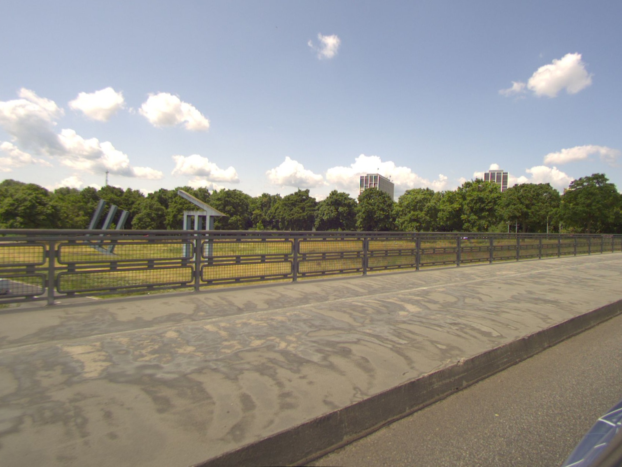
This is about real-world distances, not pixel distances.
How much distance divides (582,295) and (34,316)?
36024mm

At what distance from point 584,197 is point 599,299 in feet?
203

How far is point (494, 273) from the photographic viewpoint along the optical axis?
35.4ft

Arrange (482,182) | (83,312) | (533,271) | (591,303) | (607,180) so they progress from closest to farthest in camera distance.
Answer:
(591,303), (533,271), (83,312), (607,180), (482,182)

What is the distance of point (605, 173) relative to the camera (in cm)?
5991

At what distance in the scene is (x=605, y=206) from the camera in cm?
5697

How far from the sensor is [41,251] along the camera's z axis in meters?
5.33

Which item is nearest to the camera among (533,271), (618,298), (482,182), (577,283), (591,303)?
(591,303)

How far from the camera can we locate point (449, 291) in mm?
7684

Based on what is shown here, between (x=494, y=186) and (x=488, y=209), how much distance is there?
533cm

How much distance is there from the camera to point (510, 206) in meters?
69.7

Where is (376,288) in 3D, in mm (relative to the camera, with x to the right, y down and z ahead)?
(1281, 1040, 7665)

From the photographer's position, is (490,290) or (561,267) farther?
(561,267)

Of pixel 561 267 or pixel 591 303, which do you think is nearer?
pixel 591 303

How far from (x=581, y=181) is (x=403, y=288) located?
6583 centimetres

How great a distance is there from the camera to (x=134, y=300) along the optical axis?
125 ft

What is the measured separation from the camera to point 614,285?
9280mm

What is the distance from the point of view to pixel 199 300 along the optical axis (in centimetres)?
3606

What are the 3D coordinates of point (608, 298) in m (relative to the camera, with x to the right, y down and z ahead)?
(5.65, 1.18, 7.50)

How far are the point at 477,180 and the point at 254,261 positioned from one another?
79.9 meters

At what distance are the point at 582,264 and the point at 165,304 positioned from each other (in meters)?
33.8

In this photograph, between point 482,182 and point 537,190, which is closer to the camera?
point 537,190

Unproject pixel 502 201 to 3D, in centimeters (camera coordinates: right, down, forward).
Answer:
(3553, -573, 7257)
